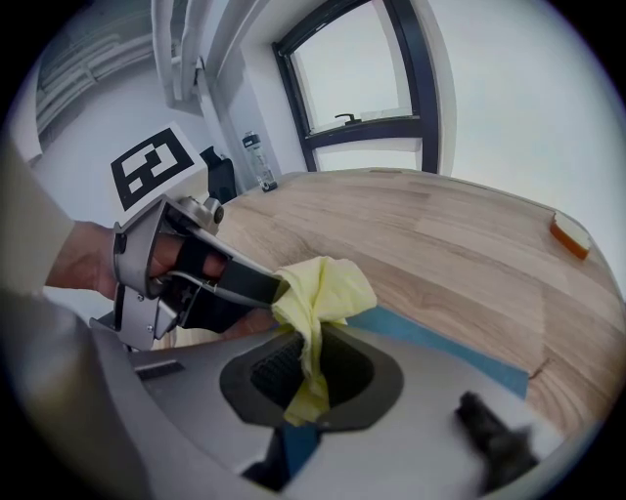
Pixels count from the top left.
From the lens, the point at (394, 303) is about 4.8 in away.
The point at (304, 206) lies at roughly 13.6 in from the camera.
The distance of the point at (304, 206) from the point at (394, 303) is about 11.4 in.
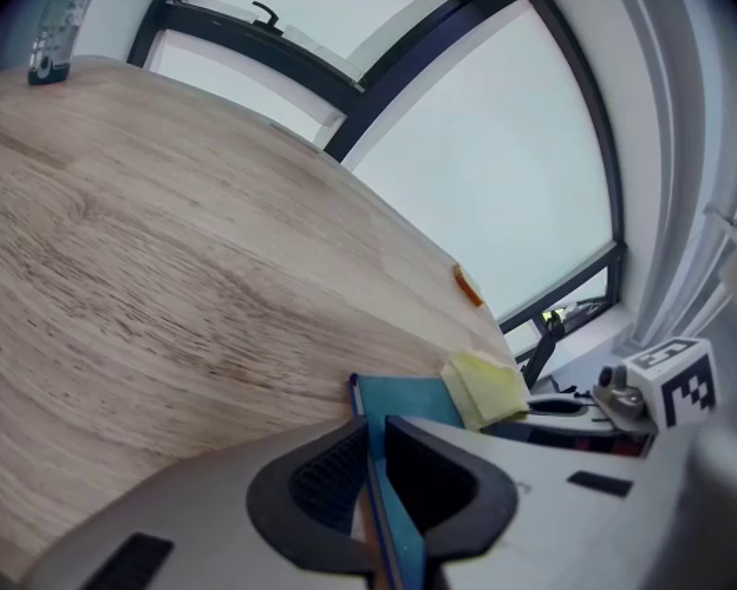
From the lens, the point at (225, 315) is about 3.6 in away.
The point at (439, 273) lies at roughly 16.5 in from the camera.
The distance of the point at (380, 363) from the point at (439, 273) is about 12.7 in.
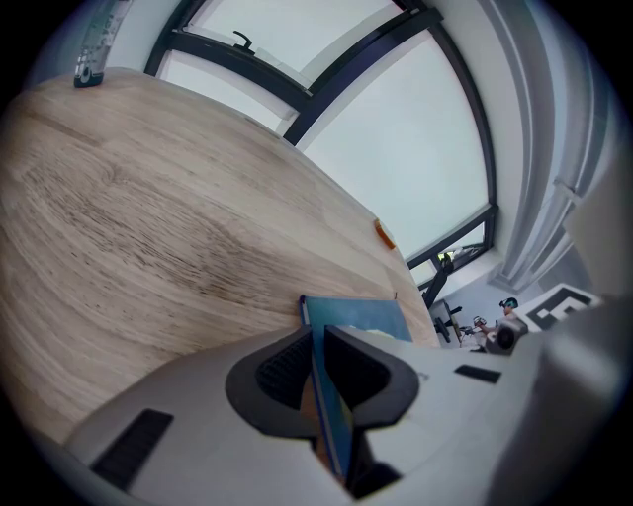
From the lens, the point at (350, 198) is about 19.8 in away.
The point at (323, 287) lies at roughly 6.0 in from the camera.
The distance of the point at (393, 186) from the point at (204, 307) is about 44.9 in.
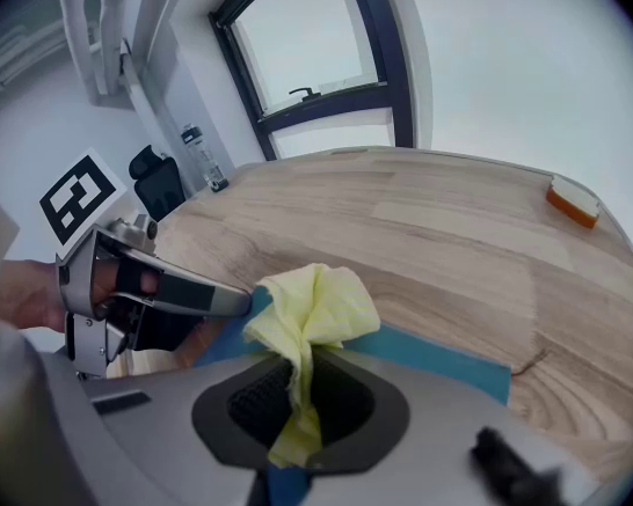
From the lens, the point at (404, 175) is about 11.2 in away.
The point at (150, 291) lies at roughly 3.6 in from the camera.
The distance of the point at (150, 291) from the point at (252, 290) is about 3.9 in.
